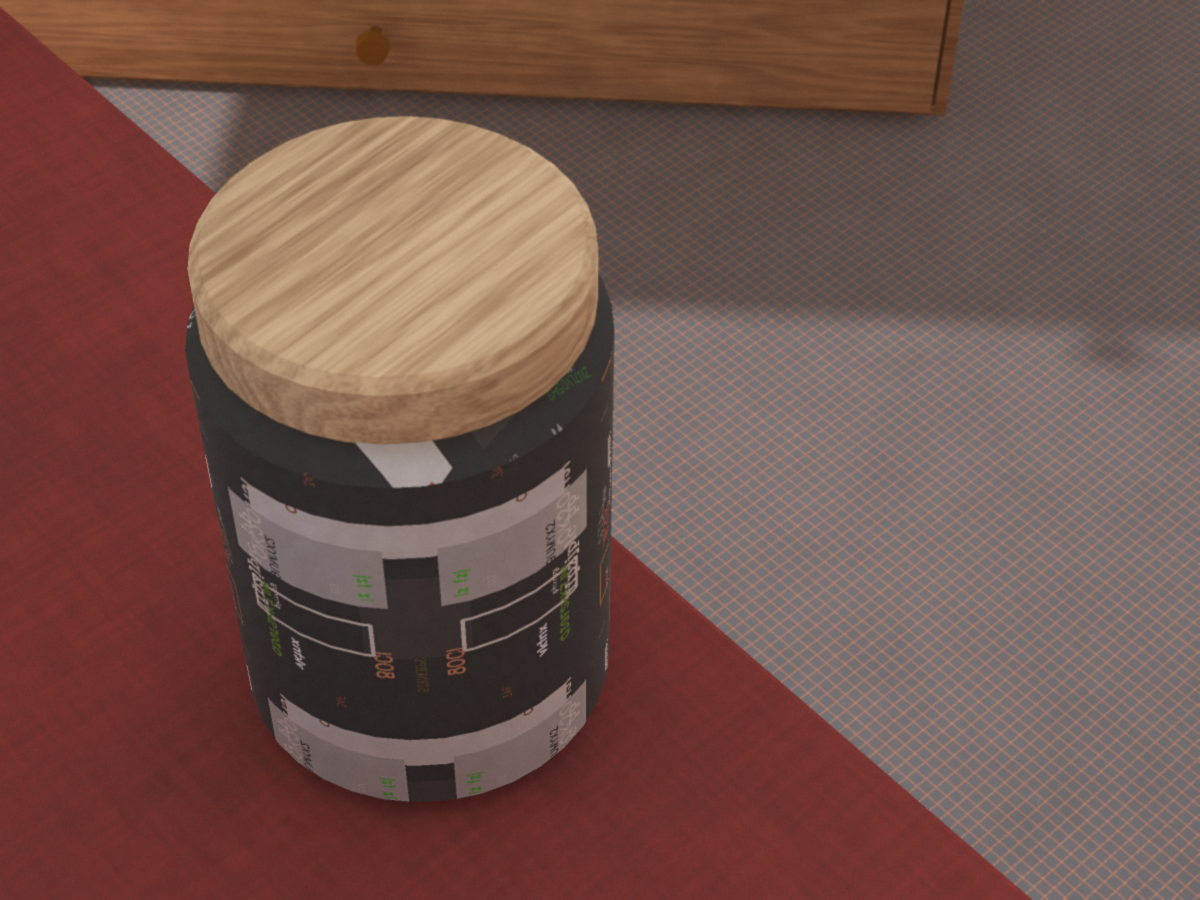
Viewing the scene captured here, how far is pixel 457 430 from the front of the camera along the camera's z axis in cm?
32.7

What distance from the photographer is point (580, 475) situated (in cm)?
35.3

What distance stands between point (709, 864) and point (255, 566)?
104 millimetres

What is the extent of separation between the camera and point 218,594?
43.7 cm

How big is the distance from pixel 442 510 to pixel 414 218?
48 millimetres

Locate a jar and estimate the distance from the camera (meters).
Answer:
(409, 449), 0.330 meters

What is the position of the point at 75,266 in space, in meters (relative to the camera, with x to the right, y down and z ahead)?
(-0.126, -0.044, 0.504)

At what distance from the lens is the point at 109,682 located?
422 mm

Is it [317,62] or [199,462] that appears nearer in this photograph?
[199,462]

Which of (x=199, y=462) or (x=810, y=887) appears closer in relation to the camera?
(x=810, y=887)

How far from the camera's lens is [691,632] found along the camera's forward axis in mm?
431

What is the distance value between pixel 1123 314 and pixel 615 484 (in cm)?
40.8

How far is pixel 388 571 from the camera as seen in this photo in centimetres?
34.5

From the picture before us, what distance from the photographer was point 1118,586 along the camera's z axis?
136.4cm

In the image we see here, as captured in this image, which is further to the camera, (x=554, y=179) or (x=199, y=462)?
(x=199, y=462)

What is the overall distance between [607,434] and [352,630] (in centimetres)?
5.5

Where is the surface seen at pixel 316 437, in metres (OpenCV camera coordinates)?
(-0.045, -0.002, 0.331)

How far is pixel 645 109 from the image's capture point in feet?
5.544
